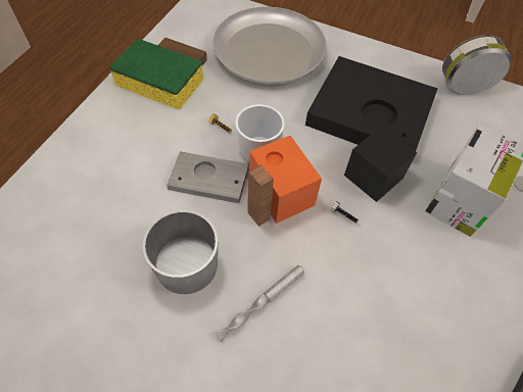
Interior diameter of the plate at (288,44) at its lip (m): 0.169m
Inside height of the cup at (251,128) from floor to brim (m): 0.052m
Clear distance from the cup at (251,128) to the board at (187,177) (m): 0.007m
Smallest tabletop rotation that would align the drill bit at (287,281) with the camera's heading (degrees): 46 degrees
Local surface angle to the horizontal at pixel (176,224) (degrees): 87 degrees
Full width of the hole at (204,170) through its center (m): 0.027m
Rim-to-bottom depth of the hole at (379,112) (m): 0.009m
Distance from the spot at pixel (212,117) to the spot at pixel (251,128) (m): 0.058m
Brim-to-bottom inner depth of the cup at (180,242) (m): 0.050m
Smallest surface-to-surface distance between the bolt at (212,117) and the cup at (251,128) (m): 0.021m
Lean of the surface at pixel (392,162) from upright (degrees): 90 degrees
